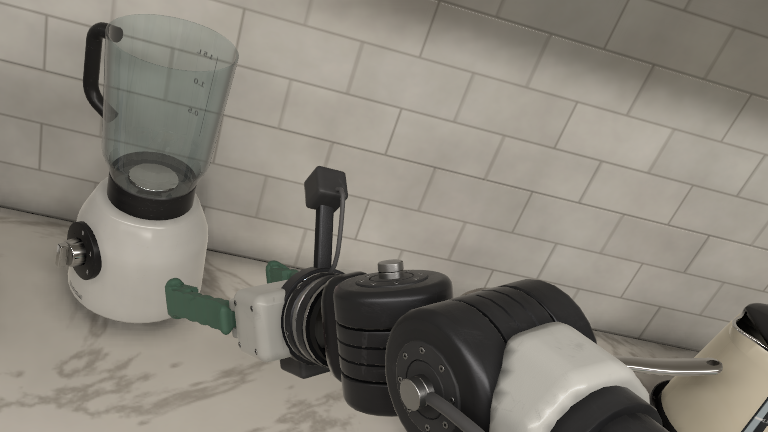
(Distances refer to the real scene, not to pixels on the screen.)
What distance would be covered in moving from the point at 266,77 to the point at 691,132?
58.8 cm

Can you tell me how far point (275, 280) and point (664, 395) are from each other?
67.5 centimetres

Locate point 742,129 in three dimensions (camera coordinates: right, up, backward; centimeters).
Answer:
(50.0, 12.1, -99.0)

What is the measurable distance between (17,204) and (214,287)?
30.2 centimetres

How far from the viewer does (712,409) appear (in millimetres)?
959

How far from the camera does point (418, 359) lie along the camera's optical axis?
0.34m

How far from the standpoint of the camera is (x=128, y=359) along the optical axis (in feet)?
2.80

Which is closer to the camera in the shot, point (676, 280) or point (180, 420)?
point (180, 420)

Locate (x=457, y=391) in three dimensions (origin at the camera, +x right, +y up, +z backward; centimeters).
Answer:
(3.3, -8.0, -32.3)

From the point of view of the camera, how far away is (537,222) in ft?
3.49

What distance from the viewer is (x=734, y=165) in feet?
3.36

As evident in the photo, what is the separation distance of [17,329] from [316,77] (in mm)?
473

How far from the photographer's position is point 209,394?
2.781 feet

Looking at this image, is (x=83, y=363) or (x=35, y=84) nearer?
(x=83, y=363)

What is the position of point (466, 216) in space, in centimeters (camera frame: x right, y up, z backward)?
(12.2, -0.1, -105.1)

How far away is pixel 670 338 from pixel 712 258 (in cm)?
17.5

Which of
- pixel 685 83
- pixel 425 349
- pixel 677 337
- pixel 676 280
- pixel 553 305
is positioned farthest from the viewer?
pixel 677 337

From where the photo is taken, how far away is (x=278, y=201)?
1020 mm

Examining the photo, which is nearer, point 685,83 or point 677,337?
point 685,83

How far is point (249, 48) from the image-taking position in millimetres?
889

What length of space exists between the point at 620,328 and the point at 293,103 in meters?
0.67

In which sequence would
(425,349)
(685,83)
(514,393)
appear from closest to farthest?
(514,393)
(425,349)
(685,83)

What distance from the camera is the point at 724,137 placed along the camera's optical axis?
99.6cm
